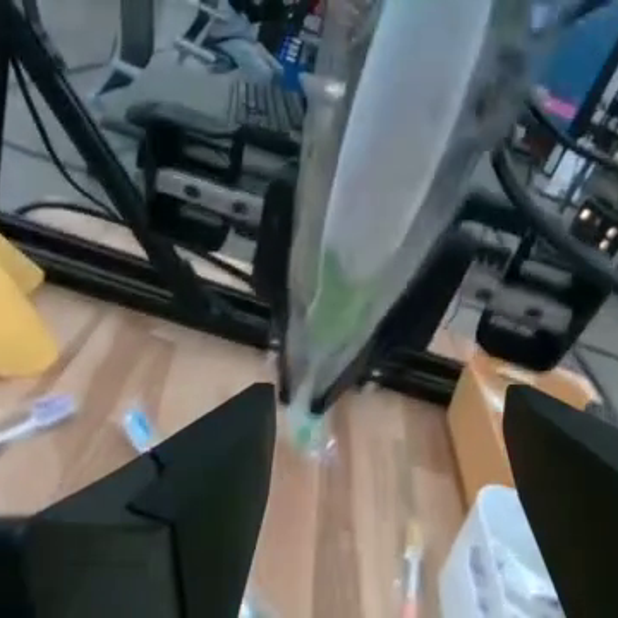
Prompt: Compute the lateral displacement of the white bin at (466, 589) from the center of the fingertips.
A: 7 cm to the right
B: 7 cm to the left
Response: A

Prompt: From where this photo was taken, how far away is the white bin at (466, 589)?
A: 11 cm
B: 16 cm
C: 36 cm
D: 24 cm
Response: C

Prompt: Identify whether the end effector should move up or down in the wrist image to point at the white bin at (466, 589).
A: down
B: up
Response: A

